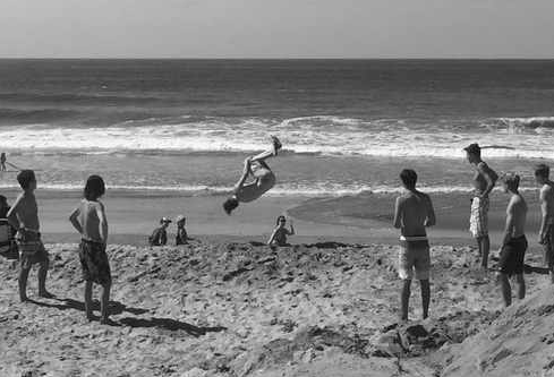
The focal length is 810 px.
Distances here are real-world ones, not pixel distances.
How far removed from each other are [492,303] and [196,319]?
3275 mm

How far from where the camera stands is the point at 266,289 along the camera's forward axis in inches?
380

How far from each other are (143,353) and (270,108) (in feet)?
142

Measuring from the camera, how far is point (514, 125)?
37.9 meters

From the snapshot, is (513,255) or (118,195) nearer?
(513,255)

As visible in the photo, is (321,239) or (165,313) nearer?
(165,313)

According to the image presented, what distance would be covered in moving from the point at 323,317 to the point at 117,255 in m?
3.48

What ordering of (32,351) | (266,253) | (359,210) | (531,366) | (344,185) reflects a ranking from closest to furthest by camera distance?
1. (531,366)
2. (32,351)
3. (266,253)
4. (359,210)
5. (344,185)

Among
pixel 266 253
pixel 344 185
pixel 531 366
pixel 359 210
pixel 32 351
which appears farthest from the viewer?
pixel 344 185

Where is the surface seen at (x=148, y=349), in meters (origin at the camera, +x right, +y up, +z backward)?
(-1.25, -1.58, -7.99)

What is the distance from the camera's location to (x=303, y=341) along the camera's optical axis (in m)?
6.67

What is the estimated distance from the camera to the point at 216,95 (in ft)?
208

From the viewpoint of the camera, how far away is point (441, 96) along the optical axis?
60.8 metres

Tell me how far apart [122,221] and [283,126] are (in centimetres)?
2264

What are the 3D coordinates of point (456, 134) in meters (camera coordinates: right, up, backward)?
(7.45, 2.27, -33.57)

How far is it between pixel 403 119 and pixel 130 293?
32045 millimetres

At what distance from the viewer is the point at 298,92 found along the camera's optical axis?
2713 inches

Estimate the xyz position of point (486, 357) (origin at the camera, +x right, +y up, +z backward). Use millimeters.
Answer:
(1525, -1229, -5836)

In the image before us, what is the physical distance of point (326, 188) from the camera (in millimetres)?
19924

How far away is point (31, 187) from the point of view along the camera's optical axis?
353 inches

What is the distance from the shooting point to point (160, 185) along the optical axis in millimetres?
20910

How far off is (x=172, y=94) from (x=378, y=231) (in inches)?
2066

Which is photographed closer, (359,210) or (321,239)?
(321,239)
